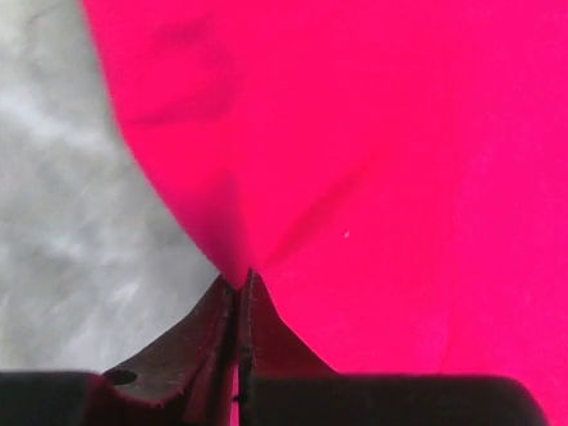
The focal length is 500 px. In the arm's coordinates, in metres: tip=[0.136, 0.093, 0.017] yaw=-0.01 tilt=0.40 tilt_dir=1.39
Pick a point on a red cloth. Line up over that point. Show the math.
Red cloth: pixel (390, 114)
Spot straight below the gripper: (238, 271)
Gap right in the image ≈ 0.043 m
Gap up in the image ≈ 0.047 m
Image right, in the arm's axes = (cos(yaw), sin(yaw)) = (cos(-0.01), sin(-0.01)) = (1.000, -0.010)
Image up, in the arm's axes = (-sin(yaw), cos(yaw)) = (0.010, 1.000)
Move = gap right × image right + gap up × image up = 0.043 × (1.000, -0.010) + 0.047 × (0.010, 1.000) = (0.043, 0.047) m
New position = tip + move = (0.136, 0.093) + (0.043, 0.047) = (0.179, 0.140) m
Length of the move = √(0.043² + 0.047²) = 0.064 m
Lined up already (within 0.02 m)? 0.064 ≥ 0.02, so no
